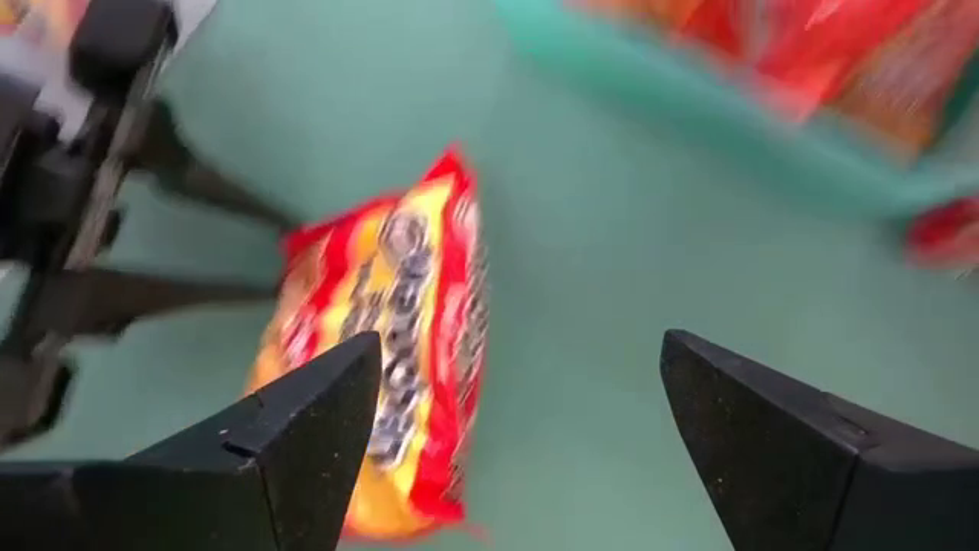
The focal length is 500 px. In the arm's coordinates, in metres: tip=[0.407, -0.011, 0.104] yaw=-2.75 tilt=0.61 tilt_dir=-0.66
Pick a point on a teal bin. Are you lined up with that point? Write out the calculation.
Teal bin: pixel (814, 159)
Spot straight below the gripper: (594, 360)
Error right in the picture ≈ 0.077 m
Error up in the picture ≈ 0.064 m
Picture right, in the arm's axes = (cos(yaw), sin(yaw)) = (cos(-2.75), sin(-2.75)) = (-0.924, -0.382)
Picture up, in the arm's axes = (-sin(yaw), cos(yaw)) = (0.382, -0.924)
Move = error right × picture right + error up × picture up = 0.077 × (-0.924, -0.382) + 0.064 × (0.382, -0.924) = (-0.047, -0.089) m
Target = tip + move = (0.407, -0.011) + (-0.047, -0.089) = (0.360, -0.100) m
Distance to move = √((-0.047)² + (-0.089)²) = 0.101 m
Lined up (within 0.02 m)? 0.101 ≥ 0.02, so no
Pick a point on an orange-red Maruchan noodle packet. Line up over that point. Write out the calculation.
Orange-red Maruchan noodle packet: pixel (386, 267)
Spot straight below the gripper: (594, 360)
Error right in the picture ≈ -0.061 m
Error up in the picture ≈ 0.031 m
Picture right, in the arm's axes = (cos(yaw), sin(yaw)) = (cos(-2.75), sin(-2.75)) = (-0.924, -0.382)
Picture up, in the arm's axes = (-sin(yaw), cos(yaw)) = (0.382, -0.924)
Move = error right × picture right + error up × picture up = -0.061 × (-0.924, -0.382) + 0.031 × (0.382, -0.924) = (0.068, -0.005) m
Target = tip + move = (0.407, -0.011) + (0.068, -0.005) = (0.475, -0.016) m
Distance to move = √(0.068² + (-0.005)²) = 0.068 m
Lined up to begin with (within 0.02 m)? 0.068 ≥ 0.02, so no
